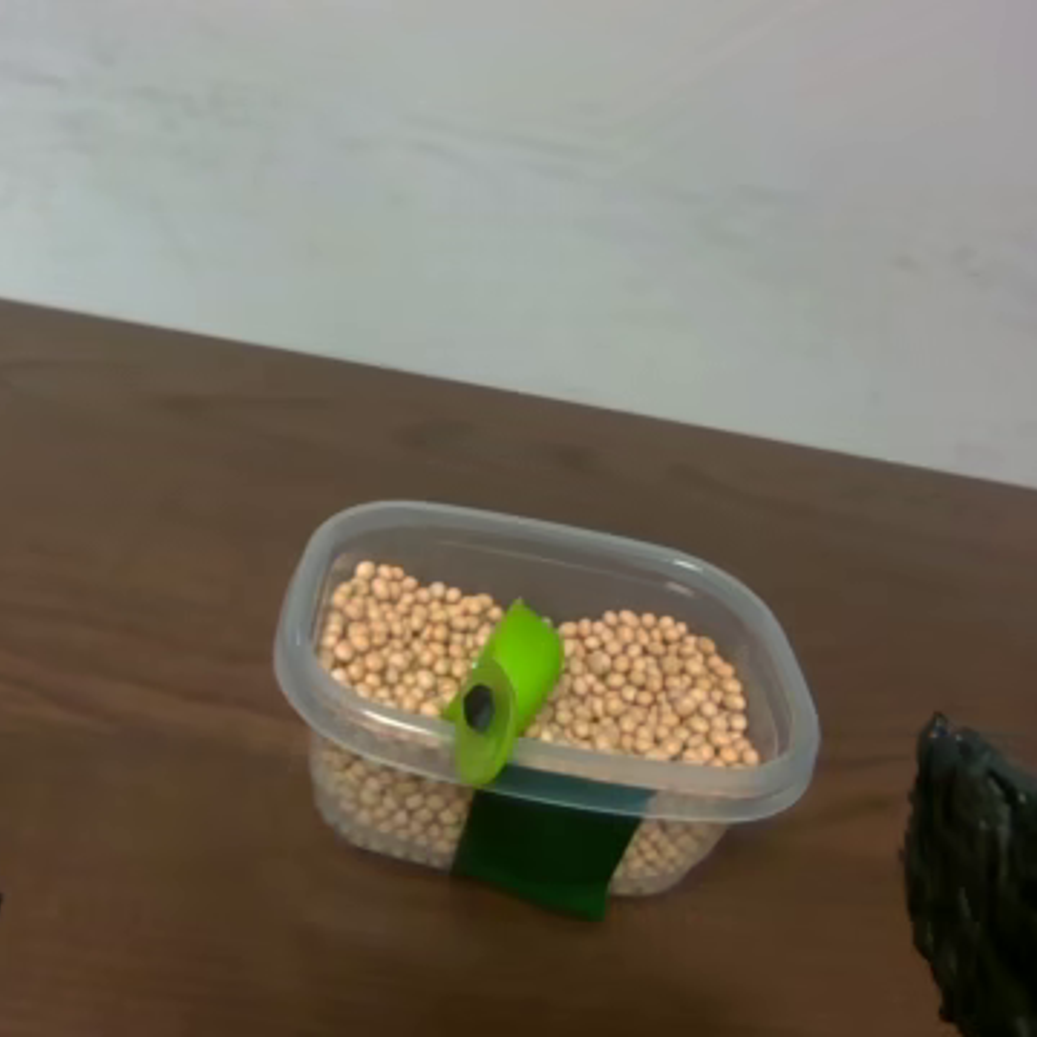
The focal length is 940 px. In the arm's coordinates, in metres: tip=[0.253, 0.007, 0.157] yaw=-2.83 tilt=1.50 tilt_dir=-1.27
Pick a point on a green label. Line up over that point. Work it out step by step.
Green label: pixel (542, 845)
Where the gripper would land: below the picture
Error right in the picture ≈ 0.058 m
Error up in the picture ≈ 0.122 m
Picture right, in the arm's axes = (cos(yaw), sin(yaw)) = (cos(-2.83), sin(-2.83)) = (-0.952, -0.307)
Picture up, in the arm's axes = (-sin(yaw), cos(yaw)) = (0.307, -0.952)
Move = error right × picture right + error up × picture up = 0.058 × (-0.952, -0.307) + 0.122 × (0.307, -0.952) = (-0.018, -0.134) m
Target = tip + move = (0.253, 0.007) + (-0.018, -0.134) = (0.235, -0.127) m
Distance to move = √((-0.018)² + (-0.134)²) = 0.135 m
Lined up already (within 0.02 m)? 0.135 ≥ 0.02, so no
